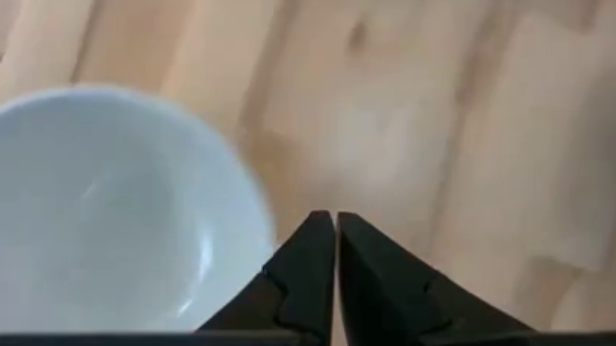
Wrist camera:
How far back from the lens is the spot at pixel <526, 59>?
10.7 in

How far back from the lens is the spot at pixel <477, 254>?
10.8 in

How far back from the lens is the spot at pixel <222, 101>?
10.2 in

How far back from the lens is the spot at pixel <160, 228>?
10.2 in

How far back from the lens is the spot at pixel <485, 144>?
10.7 in

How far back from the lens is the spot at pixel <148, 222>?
10.2 in

